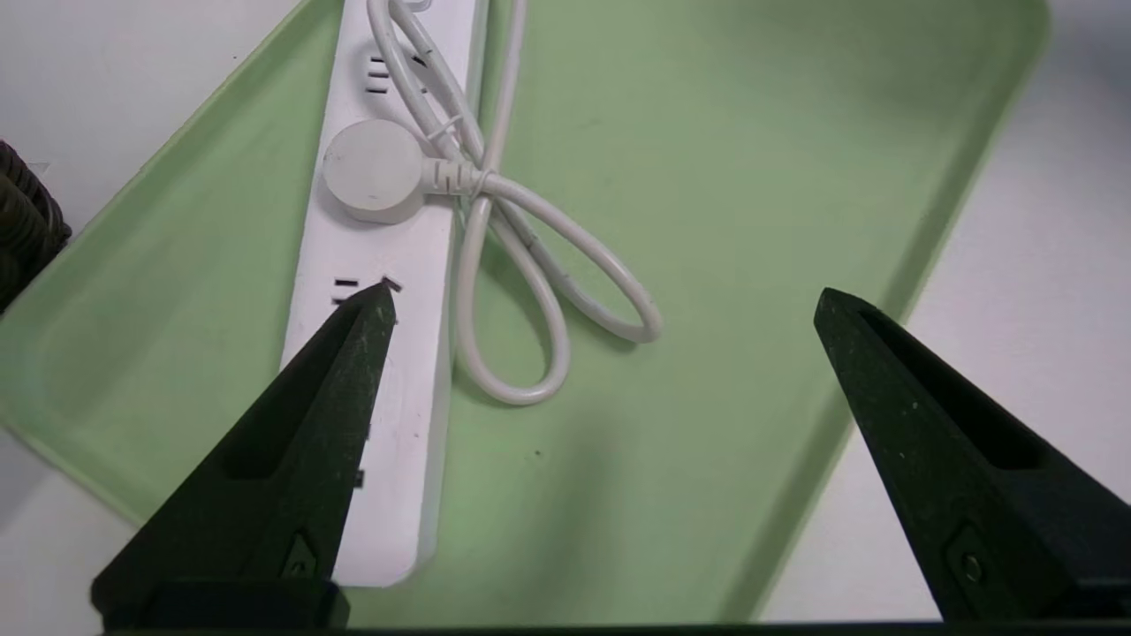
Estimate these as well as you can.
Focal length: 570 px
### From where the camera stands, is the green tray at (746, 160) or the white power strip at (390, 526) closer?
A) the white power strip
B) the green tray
A

